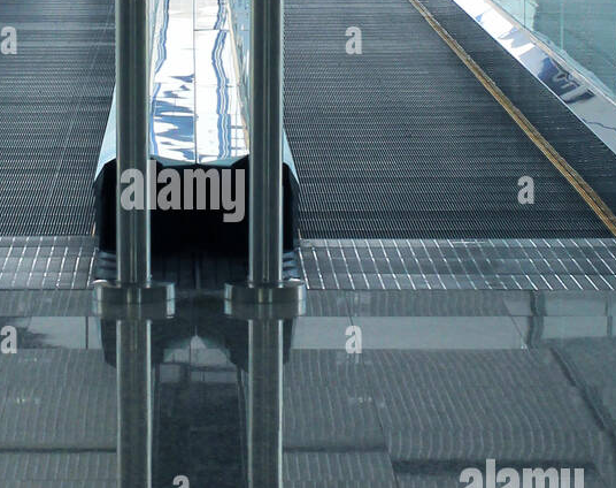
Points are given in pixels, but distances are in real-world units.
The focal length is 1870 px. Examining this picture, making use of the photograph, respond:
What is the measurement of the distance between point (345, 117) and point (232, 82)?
5.03 ft

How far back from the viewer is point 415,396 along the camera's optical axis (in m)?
4.23

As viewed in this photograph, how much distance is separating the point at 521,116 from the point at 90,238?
103 inches

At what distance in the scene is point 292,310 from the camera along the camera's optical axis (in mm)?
4942

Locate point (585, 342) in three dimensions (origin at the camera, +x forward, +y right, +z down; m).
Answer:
(4.71, 0.69, 0.24)

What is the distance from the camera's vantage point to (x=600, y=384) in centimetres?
434

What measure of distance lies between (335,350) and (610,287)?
1.11 m

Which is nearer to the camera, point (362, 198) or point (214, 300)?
point (214, 300)

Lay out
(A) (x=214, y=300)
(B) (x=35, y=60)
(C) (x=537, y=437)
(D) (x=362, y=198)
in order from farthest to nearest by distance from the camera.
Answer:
1. (B) (x=35, y=60)
2. (D) (x=362, y=198)
3. (A) (x=214, y=300)
4. (C) (x=537, y=437)

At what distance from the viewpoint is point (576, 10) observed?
731 cm

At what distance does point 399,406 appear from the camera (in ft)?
13.6

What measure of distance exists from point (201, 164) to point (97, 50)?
434 centimetres

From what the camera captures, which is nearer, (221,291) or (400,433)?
(400,433)

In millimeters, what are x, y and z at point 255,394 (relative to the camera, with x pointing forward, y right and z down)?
(4216, -118, 337)

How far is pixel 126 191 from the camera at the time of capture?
4.99 metres

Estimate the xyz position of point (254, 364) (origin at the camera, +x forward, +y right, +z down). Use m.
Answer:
(4.45, -0.13, 0.29)

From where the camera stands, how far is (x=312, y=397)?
4.19 metres

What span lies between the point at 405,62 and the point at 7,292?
4.39 m

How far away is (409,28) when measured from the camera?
1039 cm

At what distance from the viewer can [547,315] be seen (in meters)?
4.97

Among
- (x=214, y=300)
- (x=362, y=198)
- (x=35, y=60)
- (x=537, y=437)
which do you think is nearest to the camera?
(x=537, y=437)

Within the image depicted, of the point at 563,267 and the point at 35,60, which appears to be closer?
the point at 563,267

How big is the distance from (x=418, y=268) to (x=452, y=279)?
0.13 metres
